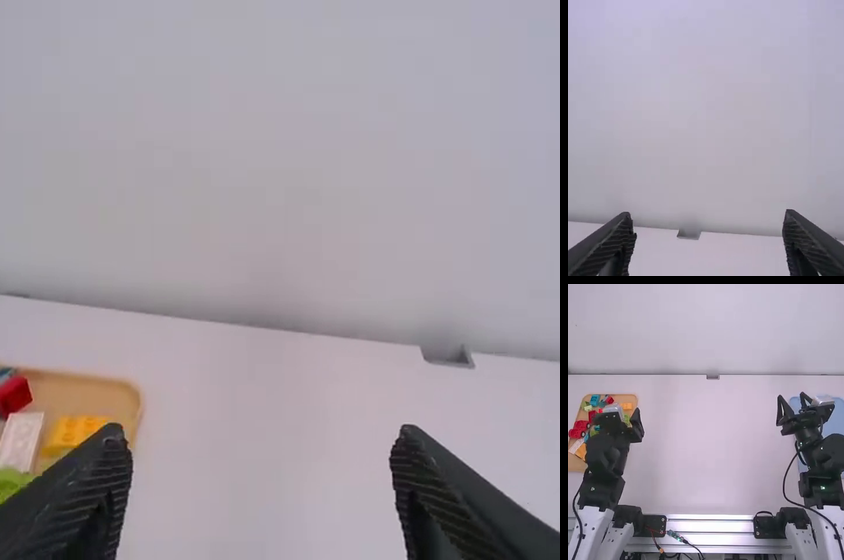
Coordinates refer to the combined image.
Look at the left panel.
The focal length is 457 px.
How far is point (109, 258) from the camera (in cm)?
58.0
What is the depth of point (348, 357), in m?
0.570
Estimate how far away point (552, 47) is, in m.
0.432
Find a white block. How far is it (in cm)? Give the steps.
Location: (18, 442)
Opposite edges: (1, 436), (36, 446)
Size in the image = sqrt((36 - 1)^2 + (446 - 436)^2) = 36 px
True size: about 3.4 cm
Depth = focal length * true size / size in the image = 457 * 3.4 / 36 = 43.2 cm
